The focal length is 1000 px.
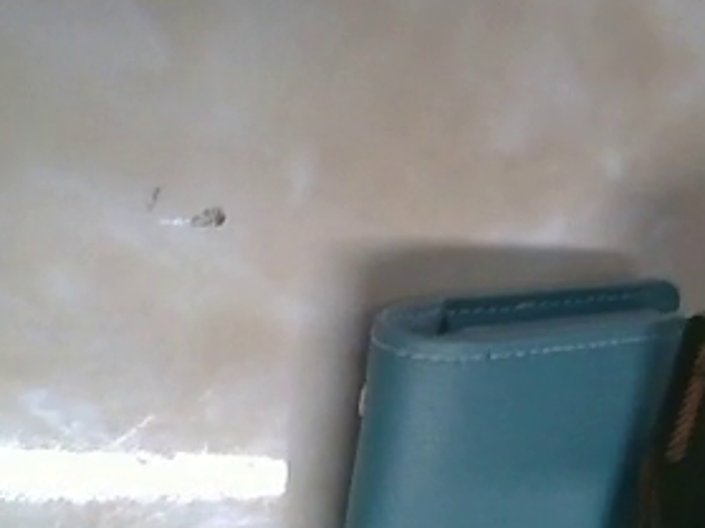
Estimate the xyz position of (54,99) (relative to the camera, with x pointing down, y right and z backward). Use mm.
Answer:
(-23, -42, -144)

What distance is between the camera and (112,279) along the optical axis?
0.156 meters

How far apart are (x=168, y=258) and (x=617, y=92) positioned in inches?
3.74

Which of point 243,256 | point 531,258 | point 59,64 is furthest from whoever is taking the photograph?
point 531,258

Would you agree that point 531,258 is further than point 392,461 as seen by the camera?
Yes

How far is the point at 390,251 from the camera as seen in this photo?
0.587 feet

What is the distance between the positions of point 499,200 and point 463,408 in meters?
0.041

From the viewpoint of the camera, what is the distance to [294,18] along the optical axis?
15.8 cm

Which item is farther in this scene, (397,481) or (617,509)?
(617,509)

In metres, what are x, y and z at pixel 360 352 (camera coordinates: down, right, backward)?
(0.016, 0.002, -0.182)

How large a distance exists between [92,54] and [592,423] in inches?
4.44

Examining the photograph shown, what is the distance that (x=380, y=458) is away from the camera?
0.171 metres

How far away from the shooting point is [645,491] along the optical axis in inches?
7.75

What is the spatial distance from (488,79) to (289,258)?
0.049 metres

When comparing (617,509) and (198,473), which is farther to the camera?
(617,509)

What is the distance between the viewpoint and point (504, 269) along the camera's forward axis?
0.193 meters

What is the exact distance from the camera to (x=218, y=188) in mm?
160

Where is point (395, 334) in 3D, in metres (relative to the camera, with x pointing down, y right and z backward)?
(0.012, 0.007, -0.169)

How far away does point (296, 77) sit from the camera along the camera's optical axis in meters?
0.161

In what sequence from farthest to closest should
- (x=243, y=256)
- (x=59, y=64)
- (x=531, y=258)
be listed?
(x=531, y=258) → (x=243, y=256) → (x=59, y=64)

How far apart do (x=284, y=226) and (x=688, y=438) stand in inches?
3.53

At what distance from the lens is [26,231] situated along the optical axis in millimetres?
148
